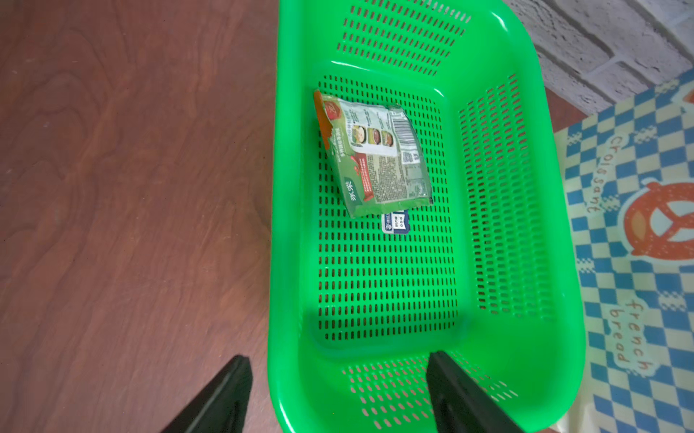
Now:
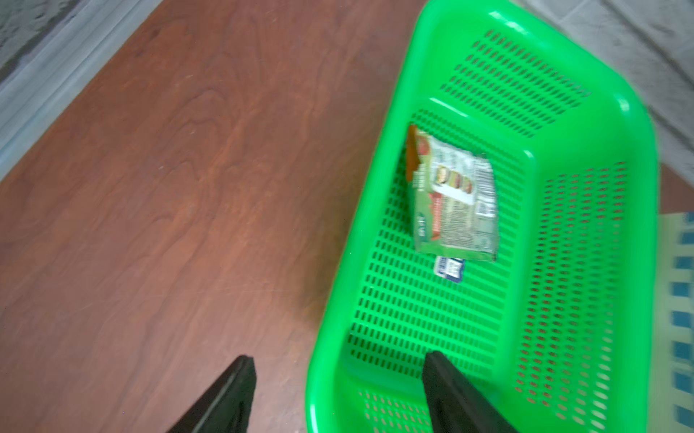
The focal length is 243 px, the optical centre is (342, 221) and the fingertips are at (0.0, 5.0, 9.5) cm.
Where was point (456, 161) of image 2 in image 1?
[371, 117]
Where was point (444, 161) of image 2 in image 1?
[359, 120]
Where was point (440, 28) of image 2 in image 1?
out of view
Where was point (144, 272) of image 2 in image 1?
[5, 296]
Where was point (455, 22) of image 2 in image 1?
out of view
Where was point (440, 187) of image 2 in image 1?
[361, 147]
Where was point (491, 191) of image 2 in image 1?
[411, 138]
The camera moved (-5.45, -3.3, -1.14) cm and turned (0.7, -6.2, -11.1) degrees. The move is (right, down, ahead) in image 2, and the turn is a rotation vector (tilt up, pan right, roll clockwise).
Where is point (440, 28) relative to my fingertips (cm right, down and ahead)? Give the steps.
Same point in image 1: out of view, so can't triangulate
Depth by eye ≈ 21.5 cm
Right of the camera ≈ 8.7 cm
Down from the camera ≈ -16.1 cm
Offset = (right, down, depth) - fingertips = (8.7, -16.1, 21.5) - (0.0, 5.0, 9.5) = (8.7, -21.1, 12.0) cm
Would the fingertips close on that exact spot? no
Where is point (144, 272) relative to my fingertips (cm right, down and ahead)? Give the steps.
Same point in image 1: (5, 296)
Lens distortion: small
Without the rotation = (5, 296) rotated by (-0.7, 6.2, 11.1) degrees = (65, 234)
Disparity in x = 65 - 144 = -79 px
Pixels from centre = 65 - 342 = -277 px
Depth = (focal length * move right - pixels from centre * move ahead) / disparity = (243 * (-5.45) - (-277) * (-1.14)) / (-79) = (-1324.35 - 315.78) / (-79) = -1640.13 / (-79) = 20.8 cm
Right of the camera ≈ -17.0 cm
Down from the camera ≈ 4.0 cm
Offset = (right, down, depth) - fingertips = (-17.0, 4.0, 20.8) - (0.0, 5.0, 9.5) = (-17.0, -1.0, 11.3) cm
Would the fingertips close on that exact spot? no
